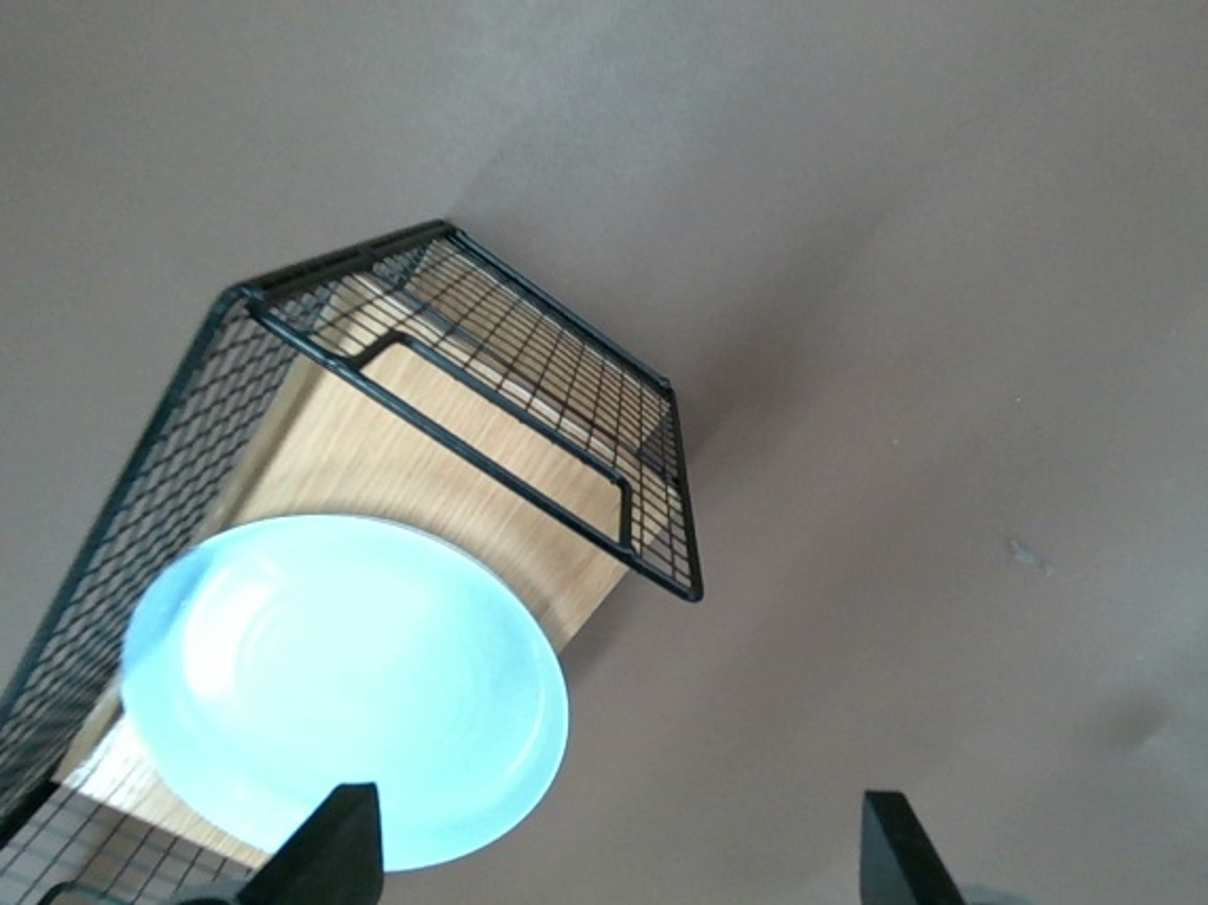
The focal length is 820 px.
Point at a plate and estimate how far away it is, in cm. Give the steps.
Location: (308, 655)
Endpoints: (124, 654), (566, 723)
Span in the image = √((566 − 124)² + (723 − 654)²) = 447 px
Physical span ≈ 18.3 cm
Distance from the camera = focal length × physical span / span in the image = 820 × 18.3 / 447 = 33.6 cm
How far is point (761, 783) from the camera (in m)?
0.612
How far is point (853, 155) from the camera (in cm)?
43.4
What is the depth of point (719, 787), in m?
0.612
